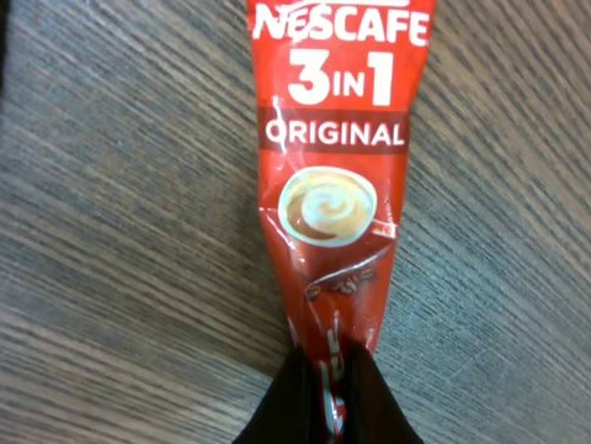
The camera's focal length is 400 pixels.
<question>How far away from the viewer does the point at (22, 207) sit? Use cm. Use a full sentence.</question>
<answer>The point at (22, 207) sits 7 cm from the camera.</answer>
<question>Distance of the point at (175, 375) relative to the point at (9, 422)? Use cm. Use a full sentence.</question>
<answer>The real-world distance between the point at (9, 422) and the point at (175, 375) is approximately 3 cm.</answer>
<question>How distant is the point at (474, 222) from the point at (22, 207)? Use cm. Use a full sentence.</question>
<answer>distance from the point at (22, 207) to the point at (474, 222) is roughly 9 cm</answer>
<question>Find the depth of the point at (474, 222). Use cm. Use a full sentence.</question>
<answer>In camera coordinates, the point at (474, 222) has a depth of 9 cm.</answer>
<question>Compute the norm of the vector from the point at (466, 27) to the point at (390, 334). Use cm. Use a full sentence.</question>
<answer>The segment joining the point at (466, 27) and the point at (390, 334) has a length of 7 cm.</answer>
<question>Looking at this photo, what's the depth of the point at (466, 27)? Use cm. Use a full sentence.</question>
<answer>Looking through the camera, the point at (466, 27) is about 8 cm away.</answer>
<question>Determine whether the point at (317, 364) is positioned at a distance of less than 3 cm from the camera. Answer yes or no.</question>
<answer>no</answer>
